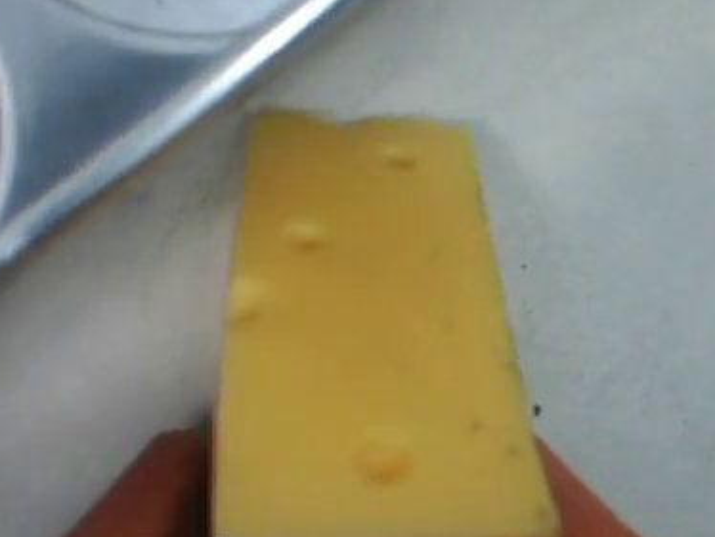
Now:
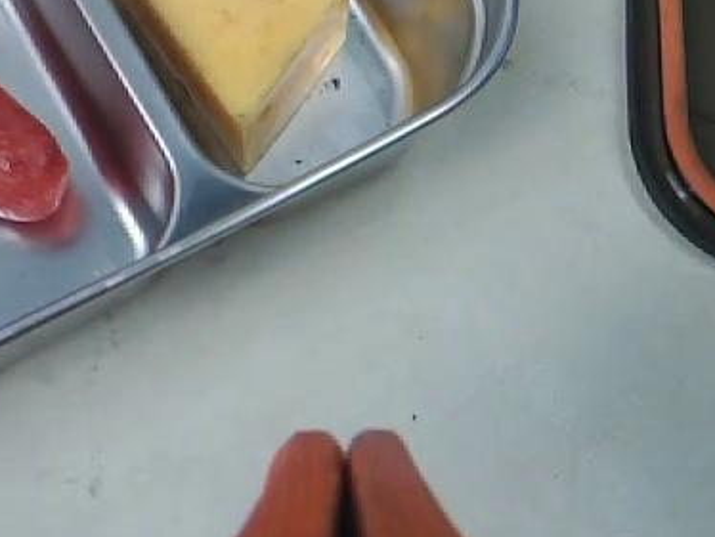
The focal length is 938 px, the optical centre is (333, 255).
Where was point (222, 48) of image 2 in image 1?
out of view
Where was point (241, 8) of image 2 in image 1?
out of view
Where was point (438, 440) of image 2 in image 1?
[593, 442]
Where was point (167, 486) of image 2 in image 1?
out of view
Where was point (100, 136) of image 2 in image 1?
out of view
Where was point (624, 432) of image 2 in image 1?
out of view
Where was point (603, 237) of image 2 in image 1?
out of view
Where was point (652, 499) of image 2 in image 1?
out of view
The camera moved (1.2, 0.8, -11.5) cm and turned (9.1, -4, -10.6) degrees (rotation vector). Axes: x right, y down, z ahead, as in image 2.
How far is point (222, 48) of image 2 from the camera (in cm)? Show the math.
Match in image 1: out of view, so can't triangulate
Estimated depth ≈ 22.8 cm
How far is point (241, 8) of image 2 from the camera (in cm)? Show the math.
Match in image 1: out of view, so can't triangulate
Estimated depth ≈ 23.2 cm
